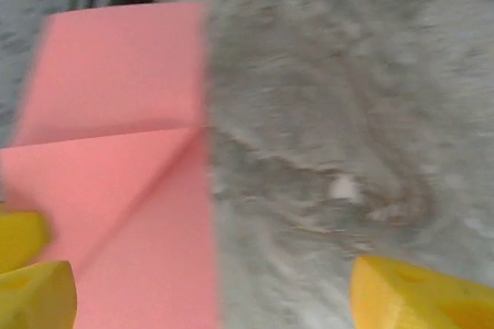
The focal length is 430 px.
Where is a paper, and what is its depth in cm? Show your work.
Location: (105, 155)
Edges: (1, 185), (206, 175)
Size in the image = √((206 − 1)² + (185 − 175)²) = 205 px
Actual size ≈ 9.7 cm
Depth = focal length × actual size ÷ size in the image = 430 × 9.7 ÷ 205 = 20.3 cm
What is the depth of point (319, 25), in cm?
31.4
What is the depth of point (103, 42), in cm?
24.0
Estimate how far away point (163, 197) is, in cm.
19.4
